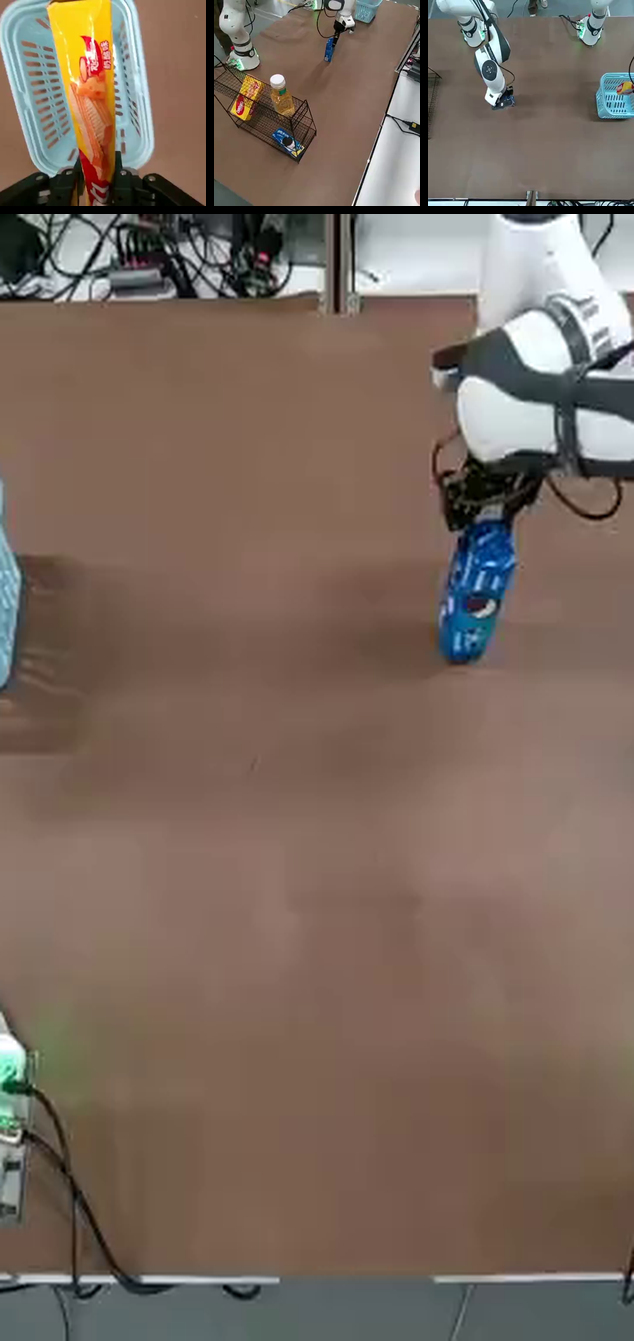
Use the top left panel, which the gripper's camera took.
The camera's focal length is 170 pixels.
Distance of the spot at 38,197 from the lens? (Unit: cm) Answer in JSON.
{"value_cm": 10.0}

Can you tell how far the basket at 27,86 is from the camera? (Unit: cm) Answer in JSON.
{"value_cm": 31.7}

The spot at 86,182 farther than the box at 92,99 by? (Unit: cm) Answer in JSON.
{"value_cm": 2.8}

